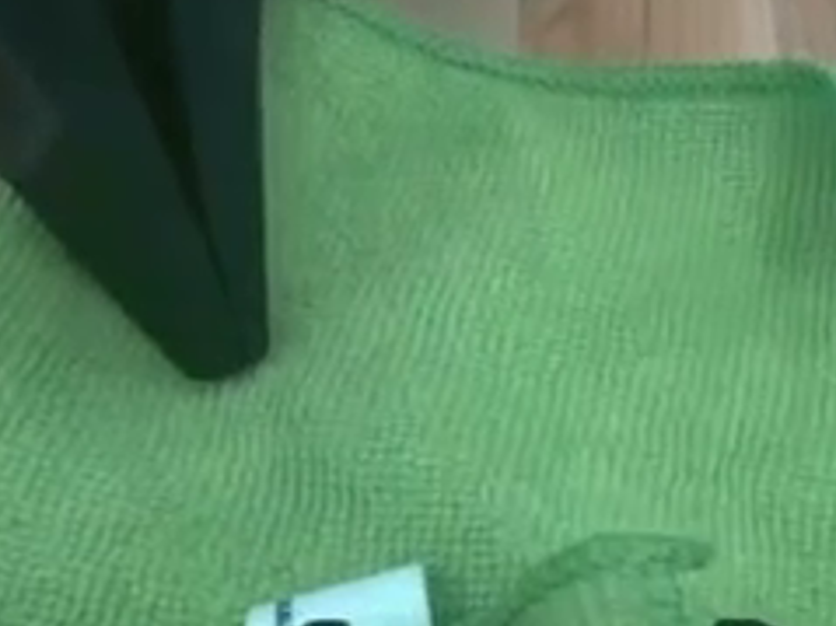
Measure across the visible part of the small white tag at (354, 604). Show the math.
True size ≈ 2.1 cm
Opposite edges: (251, 609), (426, 601)
Size in the image = sqrt((426 - 251)^2 + (609 - 601)^2) = 175 px
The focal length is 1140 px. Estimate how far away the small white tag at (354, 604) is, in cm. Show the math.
Distance = focal length * true size / size in the image = 1140 * 2.1 / 175 = 13.7 cm
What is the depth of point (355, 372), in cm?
15.8
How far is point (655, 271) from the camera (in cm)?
16.9
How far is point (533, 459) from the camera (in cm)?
15.2
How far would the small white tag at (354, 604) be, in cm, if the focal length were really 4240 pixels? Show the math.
Distance = focal length * true size / size in the image = 4240 * 2.1 / 175 = 50.9 cm
